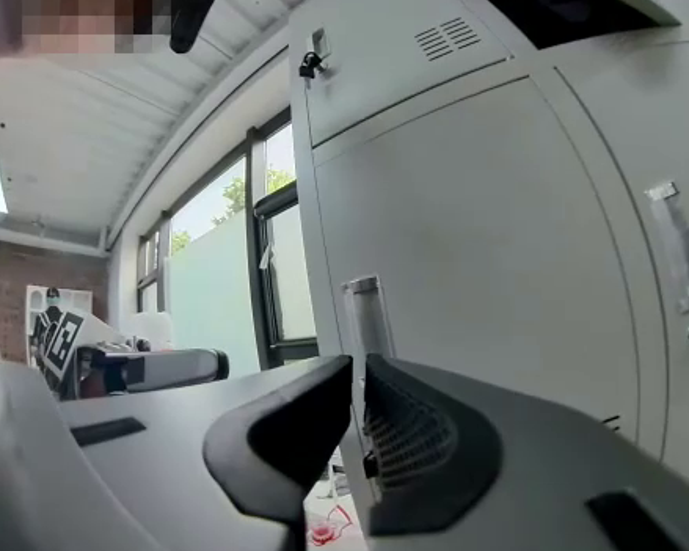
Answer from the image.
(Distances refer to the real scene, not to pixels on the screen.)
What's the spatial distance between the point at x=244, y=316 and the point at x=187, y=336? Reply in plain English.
Straight line: 944 mm.
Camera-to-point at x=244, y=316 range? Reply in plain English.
The depth is 1506 mm.
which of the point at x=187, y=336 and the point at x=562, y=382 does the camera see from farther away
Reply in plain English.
The more distant is the point at x=187, y=336.
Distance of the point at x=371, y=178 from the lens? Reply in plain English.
Roughly 230 mm.
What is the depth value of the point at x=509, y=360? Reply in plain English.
The depth is 164 mm.
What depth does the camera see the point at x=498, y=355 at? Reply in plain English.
Roughly 168 mm from the viewpoint.
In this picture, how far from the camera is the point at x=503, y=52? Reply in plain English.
150 mm, roughly.
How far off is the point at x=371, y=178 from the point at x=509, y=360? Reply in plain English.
About 212 mm.
